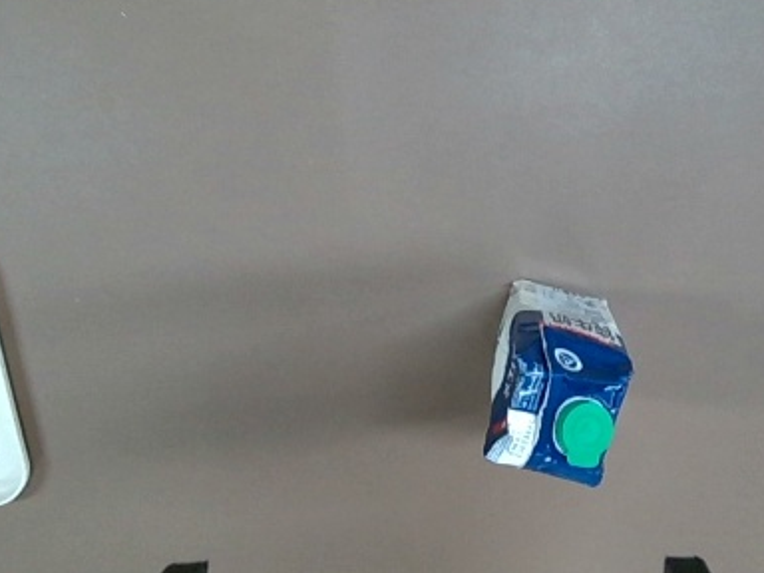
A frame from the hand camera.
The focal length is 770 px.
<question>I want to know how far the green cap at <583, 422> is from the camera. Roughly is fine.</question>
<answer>Looks like 41 cm.</answer>
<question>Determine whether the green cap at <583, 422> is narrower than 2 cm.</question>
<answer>no</answer>
